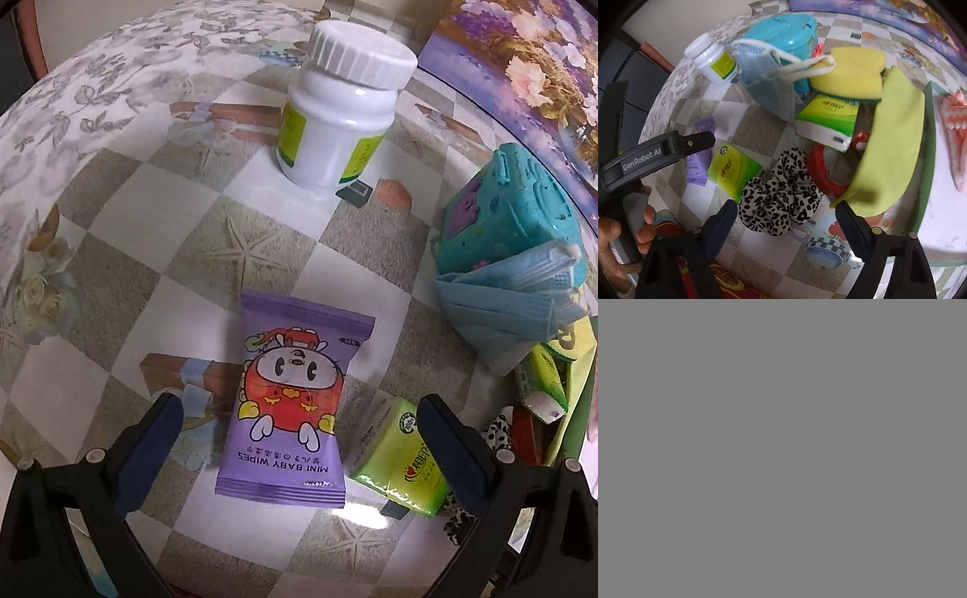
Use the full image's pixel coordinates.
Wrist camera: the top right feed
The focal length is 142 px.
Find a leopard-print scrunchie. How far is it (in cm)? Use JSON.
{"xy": [782, 195], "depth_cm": 12.7}
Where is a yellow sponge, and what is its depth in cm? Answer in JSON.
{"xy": [851, 71], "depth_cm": 10.9}
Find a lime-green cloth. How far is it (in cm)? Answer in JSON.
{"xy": [895, 142], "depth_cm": 9.9}
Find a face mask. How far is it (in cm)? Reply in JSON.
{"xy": [768, 76], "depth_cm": 10.0}
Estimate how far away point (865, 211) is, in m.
0.106
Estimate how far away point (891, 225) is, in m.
0.110
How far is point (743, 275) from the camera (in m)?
0.137
